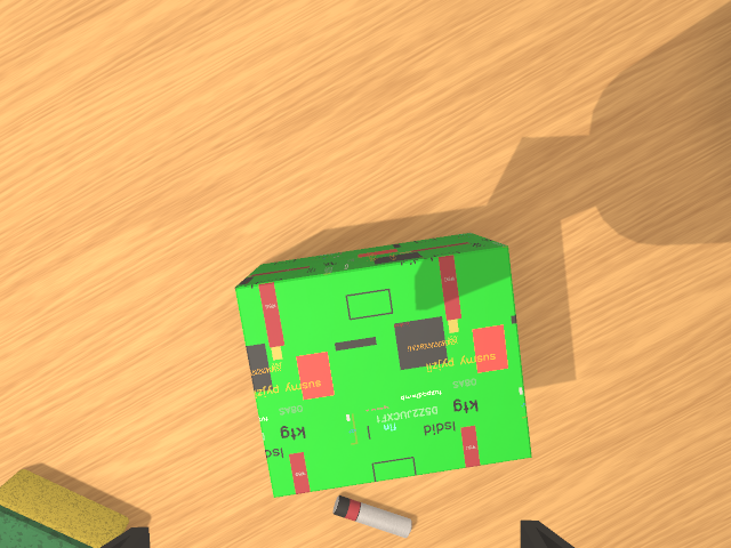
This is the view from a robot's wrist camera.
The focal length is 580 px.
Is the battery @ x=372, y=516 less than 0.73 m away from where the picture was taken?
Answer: Yes.
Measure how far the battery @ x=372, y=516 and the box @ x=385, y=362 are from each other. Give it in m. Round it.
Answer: 0.13 m.
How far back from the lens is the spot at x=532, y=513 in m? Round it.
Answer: 0.33 m.
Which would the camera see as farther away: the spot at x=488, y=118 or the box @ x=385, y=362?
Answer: The spot at x=488, y=118.
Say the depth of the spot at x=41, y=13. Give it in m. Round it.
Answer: 0.29 m.
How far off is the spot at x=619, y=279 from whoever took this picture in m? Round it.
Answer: 0.32 m.
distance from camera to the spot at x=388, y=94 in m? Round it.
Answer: 0.30 m.
